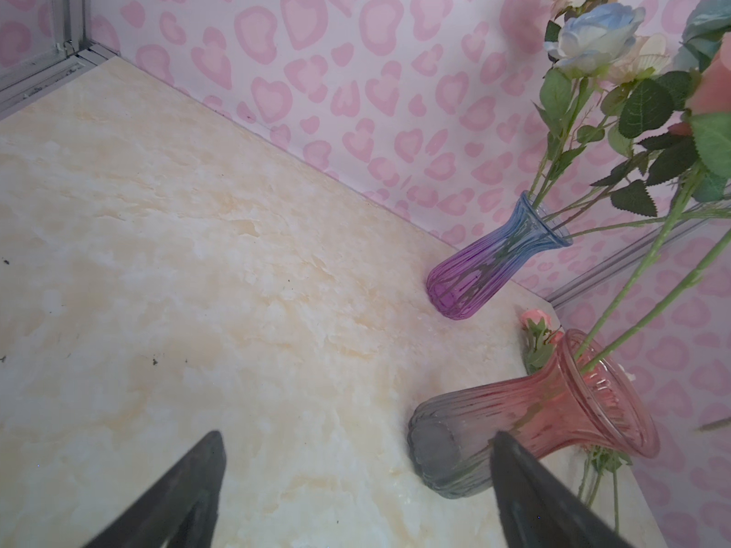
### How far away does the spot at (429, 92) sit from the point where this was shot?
Its depth is about 55.1 cm.

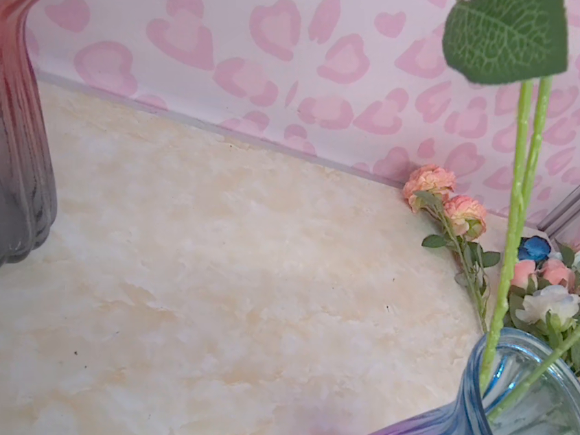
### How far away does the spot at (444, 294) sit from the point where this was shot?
Its depth is about 59.1 cm.

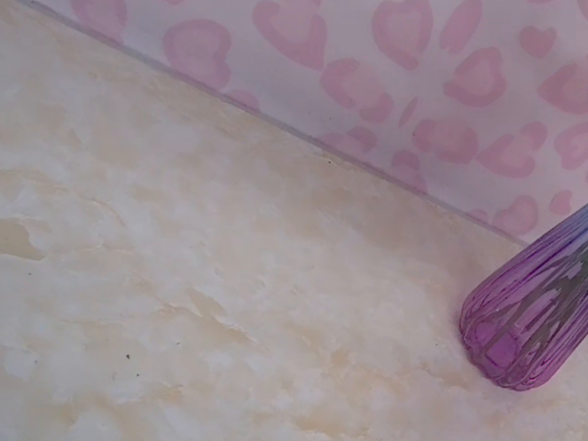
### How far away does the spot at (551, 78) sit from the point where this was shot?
Its depth is about 60.5 cm.

